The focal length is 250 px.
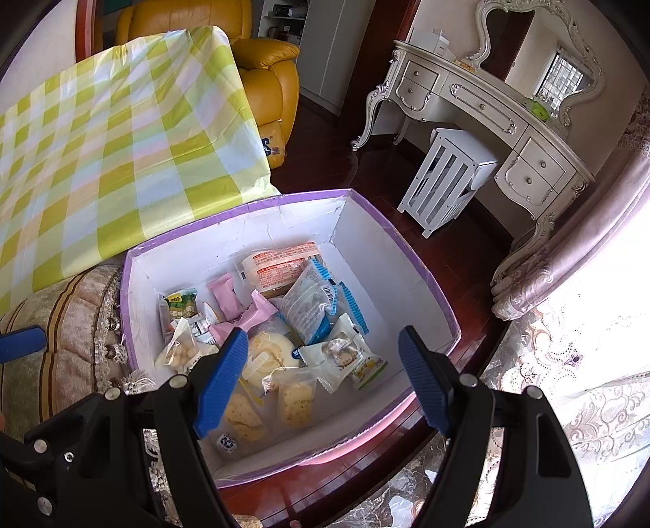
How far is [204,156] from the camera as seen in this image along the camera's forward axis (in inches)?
10.68

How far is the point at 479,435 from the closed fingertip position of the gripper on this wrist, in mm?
93

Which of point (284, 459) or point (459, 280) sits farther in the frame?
point (459, 280)

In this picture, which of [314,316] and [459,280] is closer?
[314,316]

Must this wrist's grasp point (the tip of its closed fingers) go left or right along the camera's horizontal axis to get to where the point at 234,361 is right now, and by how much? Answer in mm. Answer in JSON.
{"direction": "left", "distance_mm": 39}

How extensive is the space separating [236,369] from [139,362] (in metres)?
0.15

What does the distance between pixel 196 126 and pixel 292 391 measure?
1.231 ft

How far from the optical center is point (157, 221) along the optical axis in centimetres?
21.0

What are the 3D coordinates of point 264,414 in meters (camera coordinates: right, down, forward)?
(-0.067, 0.165, 0.243)

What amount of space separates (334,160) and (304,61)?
4.115 ft

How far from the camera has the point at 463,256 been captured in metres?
1.19

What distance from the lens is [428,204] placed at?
3.543 ft

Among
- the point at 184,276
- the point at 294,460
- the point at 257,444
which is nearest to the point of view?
the point at 294,460

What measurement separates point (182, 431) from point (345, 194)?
1.055 feet

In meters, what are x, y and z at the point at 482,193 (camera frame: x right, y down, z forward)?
(1.043, -0.487, 1.353)

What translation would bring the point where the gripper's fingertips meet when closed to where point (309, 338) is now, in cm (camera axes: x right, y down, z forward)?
(-1.7, 4.3, 14.5)

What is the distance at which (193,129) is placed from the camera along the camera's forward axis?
0.29 metres

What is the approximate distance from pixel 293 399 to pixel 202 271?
8.01 inches

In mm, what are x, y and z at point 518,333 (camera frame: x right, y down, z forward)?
(897, 301, 865)

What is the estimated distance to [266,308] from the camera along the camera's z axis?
0.29 metres

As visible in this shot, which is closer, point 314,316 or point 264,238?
point 314,316

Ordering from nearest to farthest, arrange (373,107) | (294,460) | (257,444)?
(294,460)
(257,444)
(373,107)

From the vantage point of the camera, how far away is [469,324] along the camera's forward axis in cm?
96.2

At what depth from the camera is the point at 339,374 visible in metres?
0.26

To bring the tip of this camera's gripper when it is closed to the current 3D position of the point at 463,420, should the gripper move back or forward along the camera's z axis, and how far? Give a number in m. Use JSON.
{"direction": "back", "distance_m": 0.078}

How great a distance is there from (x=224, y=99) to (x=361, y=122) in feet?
4.74

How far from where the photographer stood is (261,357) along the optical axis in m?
0.25
